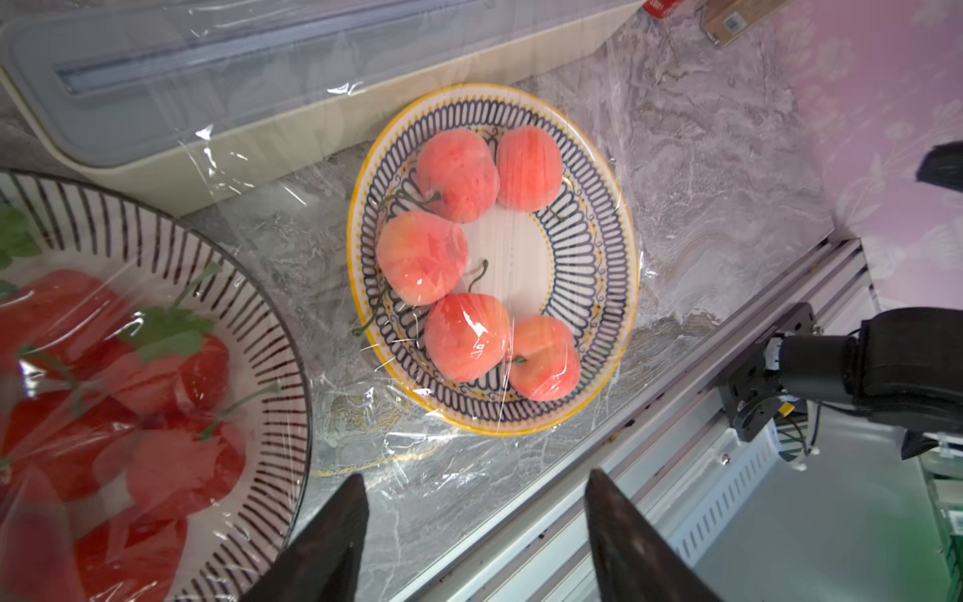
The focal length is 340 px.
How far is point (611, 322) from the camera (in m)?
0.249
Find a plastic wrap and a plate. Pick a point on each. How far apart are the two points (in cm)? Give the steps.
Plastic wrap: at (667, 120), depth ≈ 34.6 cm
Plate: at (559, 254), depth ≈ 26.0 cm
Offset across the image ≈ 19.1 cm
Depth offset = 34.6 − 26.0 = 8.6 cm
Distance = √(offset across the image² + depth offset²) = √(19.1² + 8.6²) = 20.9 cm
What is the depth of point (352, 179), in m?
0.210
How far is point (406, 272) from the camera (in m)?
0.172
